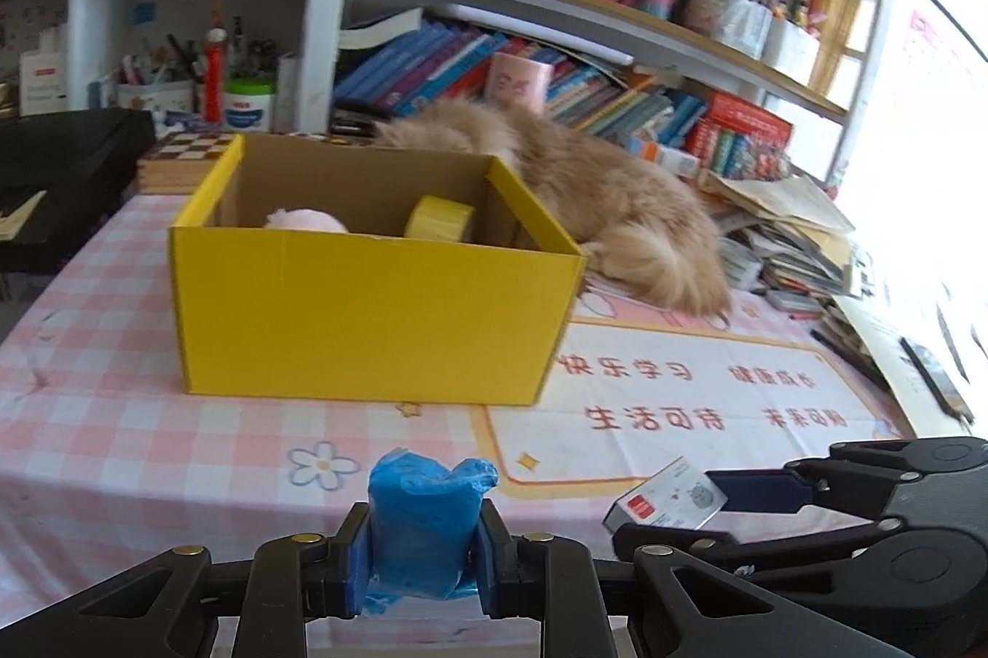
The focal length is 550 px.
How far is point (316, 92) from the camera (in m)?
0.66
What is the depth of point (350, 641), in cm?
37.3
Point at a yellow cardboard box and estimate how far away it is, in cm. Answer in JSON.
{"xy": [289, 315], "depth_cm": 30.1}
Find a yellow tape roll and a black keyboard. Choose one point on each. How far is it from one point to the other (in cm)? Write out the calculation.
Yellow tape roll: at (439, 220), depth ≈ 42.3 cm
Black keyboard: at (10, 193), depth ≈ 49.0 cm
Difference in the image plane ≈ 52.9 cm
Depth difference = 49.0 - 42.3 = 6.7 cm
Distance = sqrt(difference in the image plane^2 + depth difference^2) = sqrt(52.9^2 + 6.7^2) = 53.3 cm
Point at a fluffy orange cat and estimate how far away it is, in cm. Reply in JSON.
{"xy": [641, 226], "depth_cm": 56.9}
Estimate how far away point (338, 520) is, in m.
0.29
